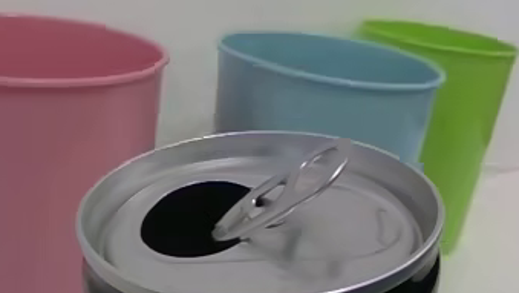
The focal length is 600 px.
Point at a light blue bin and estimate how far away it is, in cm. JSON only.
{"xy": [380, 95], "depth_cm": 37.6}
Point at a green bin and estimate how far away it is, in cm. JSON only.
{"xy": [464, 117], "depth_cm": 57.6}
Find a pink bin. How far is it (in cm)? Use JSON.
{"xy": [5, 140], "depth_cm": 28.8}
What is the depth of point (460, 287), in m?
0.595
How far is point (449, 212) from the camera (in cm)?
62.0
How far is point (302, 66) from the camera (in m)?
0.505
